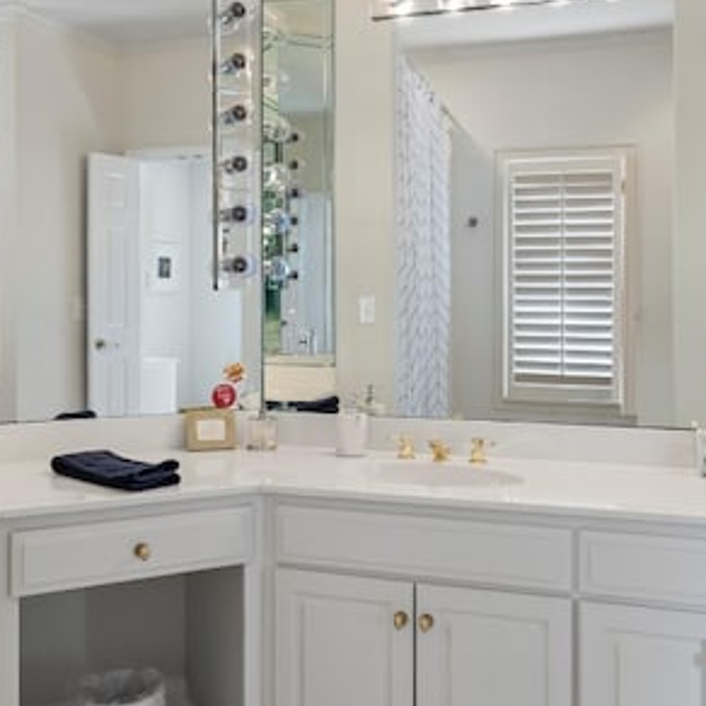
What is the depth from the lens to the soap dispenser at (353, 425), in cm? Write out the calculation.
Edges: (367, 384), (357, 456)
True size across the view ≈ 21.7 cm
Apparent size = √((367 − 357)² + (456 − 384)²) = 73 px
Focal length ≈ 900 px
Distance = focal length × true size / apparent size = 900 × 21.7 / 73 = 267.5 cm
